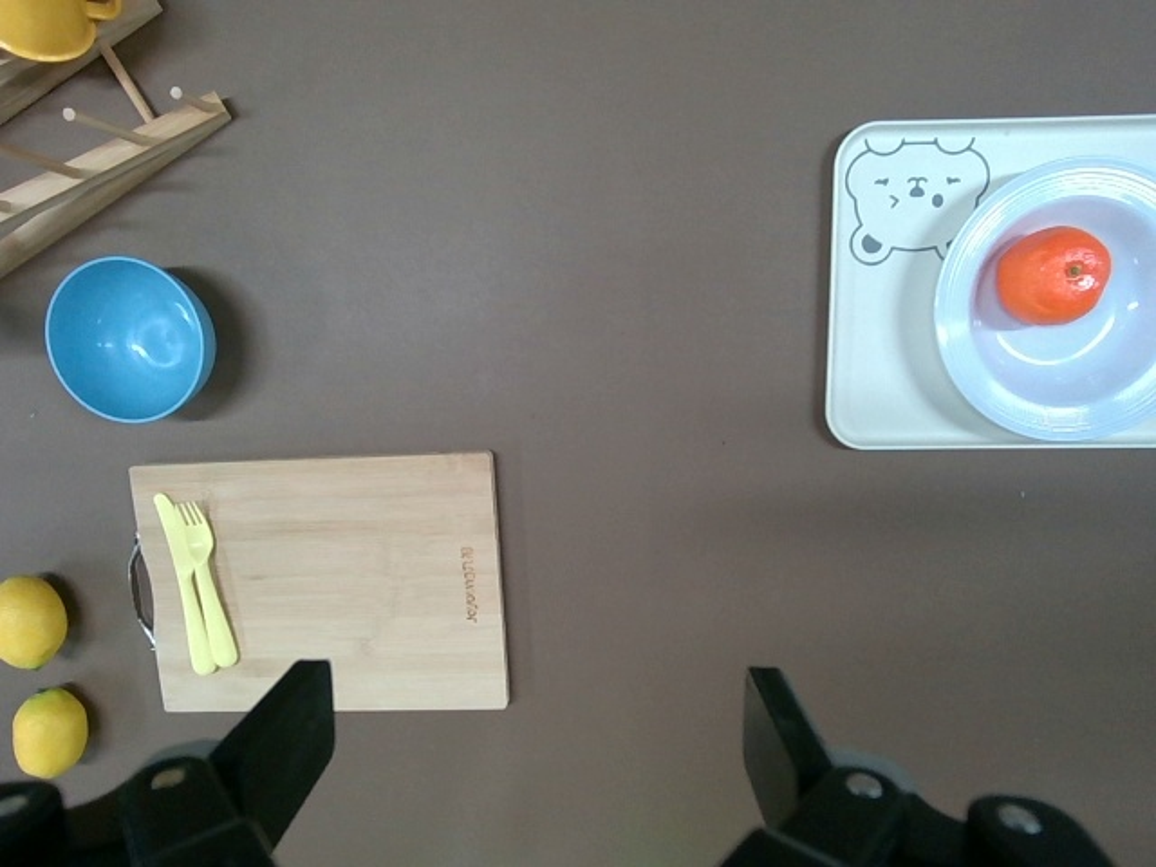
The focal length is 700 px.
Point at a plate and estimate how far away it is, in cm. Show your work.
Pixel: (1077, 380)
Opposite edges: (1044, 165), (1044, 439)
Apparent span = 439 - 165 = 274 px
True span ≈ 22.2 cm
Depth = focal length · true span / apparent span = 700 · 22.2 / 274 = 56.7 cm
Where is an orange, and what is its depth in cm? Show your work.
Pixel: (1053, 275)
Opposite edges: (1053, 228), (1053, 324)
Apparent span = 324 - 228 = 96 px
True span ≈ 7.3 cm
Depth = focal length · true span / apparent span = 700 · 7.3 / 96 = 53.2 cm
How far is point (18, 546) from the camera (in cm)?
65.6
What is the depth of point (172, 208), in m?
0.604
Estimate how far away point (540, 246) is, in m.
0.594
